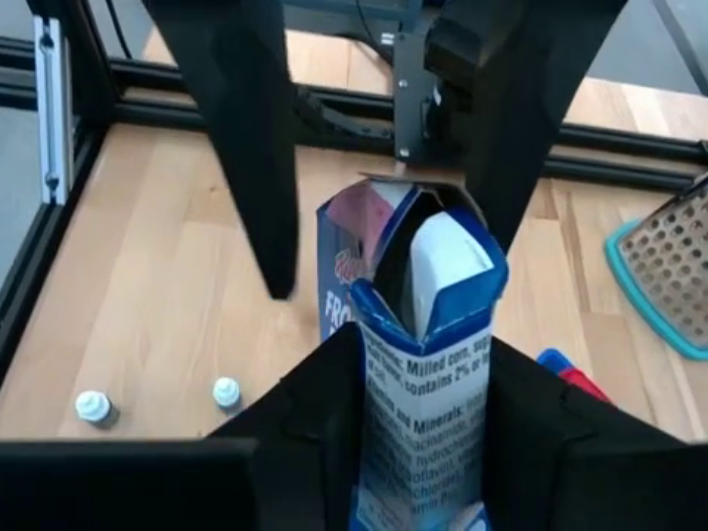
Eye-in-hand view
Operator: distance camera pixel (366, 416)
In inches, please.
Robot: Approximately 3.4 inches.
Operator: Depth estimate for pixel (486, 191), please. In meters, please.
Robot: I'd estimate 0.092 meters.
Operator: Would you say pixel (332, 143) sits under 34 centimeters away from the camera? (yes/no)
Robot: no
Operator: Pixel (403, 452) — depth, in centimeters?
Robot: Roughly 7.8 centimeters.
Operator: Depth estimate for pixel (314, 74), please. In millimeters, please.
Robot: It's roughly 567 millimeters from the lens.
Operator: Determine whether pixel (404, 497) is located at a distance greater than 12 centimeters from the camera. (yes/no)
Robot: no
